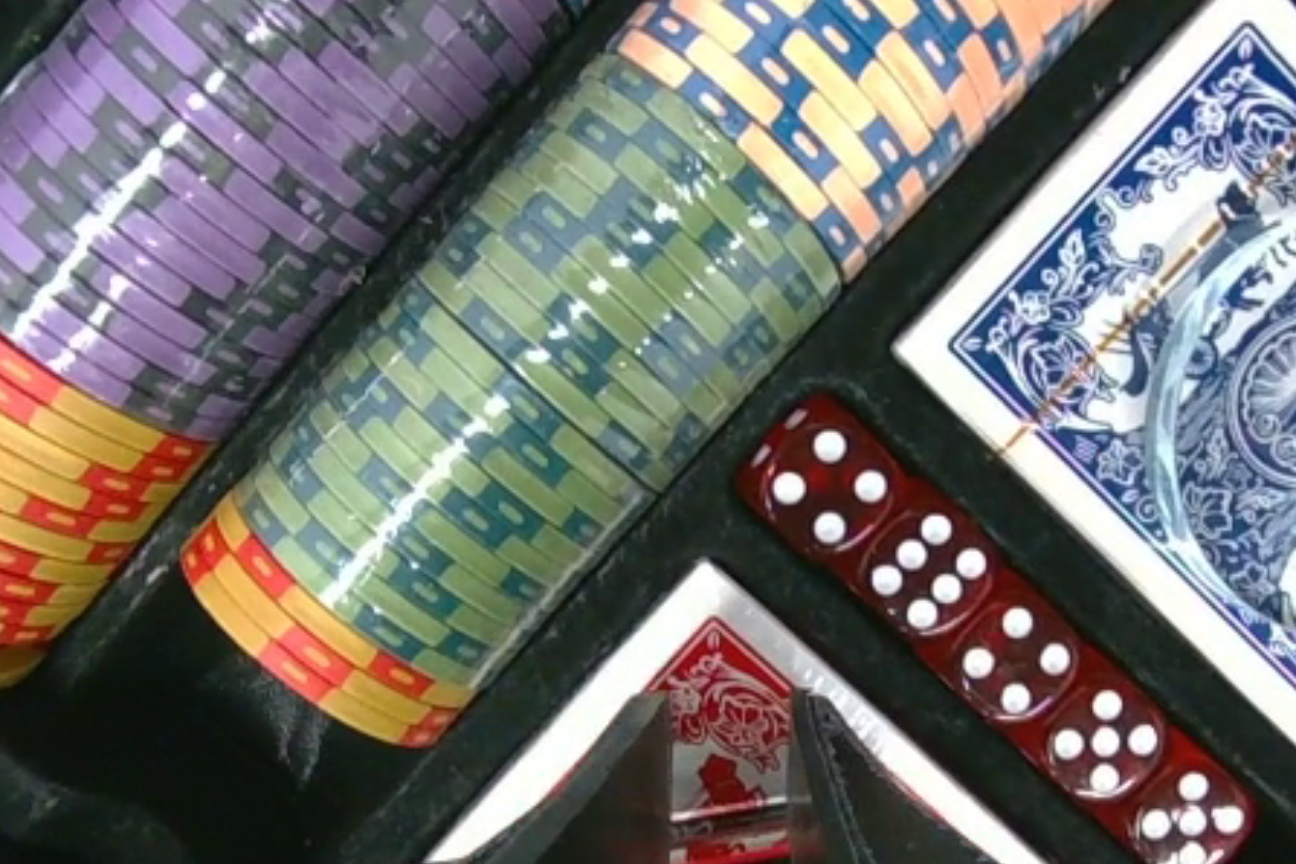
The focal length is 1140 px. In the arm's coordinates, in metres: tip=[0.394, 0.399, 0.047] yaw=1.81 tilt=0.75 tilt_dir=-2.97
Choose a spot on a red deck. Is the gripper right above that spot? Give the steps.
Red deck: pixel (743, 711)
Going straight down, the gripper lands at: (724, 714)
Gap right in the image ~ 0.003 m
Gap up in the image ~ 0.000 m
Image right, in the arm's axes = (cos(yaw), sin(yaw)) = (cos(1.81), sin(1.81)) = (-0.237, 0.972)
Image up, in the arm's axes = (-sin(yaw), cos(yaw)) = (-0.972, -0.237)
Move = gap right * image right + gap up * image up = 0.003 * (-0.237, 0.972) + 0.000 * (-0.972, -0.237) = (-0.001, 0.003) m
Target = tip + move = (0.394, 0.399) + (-0.001, 0.003) = (0.393, 0.402) m
Length of the move = sqrt((-0.001)**2 + 0.003**2) = 0.003 m
Lined up (within 0.02 m)? 0.003 < 0.02, so yes
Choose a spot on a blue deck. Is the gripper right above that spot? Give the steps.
Blue deck: pixel (1285, 456)
Going straight down, the gripper lands at: (724, 714)
Gap right in the image ~ 0.075 m
Gap up in the image ~ 0.034 m
Image right, in the arm's axes = (cos(yaw), sin(yaw)) = (cos(1.81), sin(1.81)) = (-0.237, 0.972)
Image up, in the arm's axes = (-sin(yaw), cos(yaw)) = (-0.972, -0.237)
Move = gap right * image right + gap up * image up = 0.075 * (-0.237, 0.972) + 0.034 * (-0.972, -0.237) = (-0.051, 0.065) m
Target = tip + move = (0.394, 0.399) + (-0.051, 0.065) = (0.343, 0.464) m
Length of the move = sqrt((-0.051)**2 + 0.065**2) = 0.083 m
Lined up (within 0.02 m)? 0.083 >= 0.02, so no
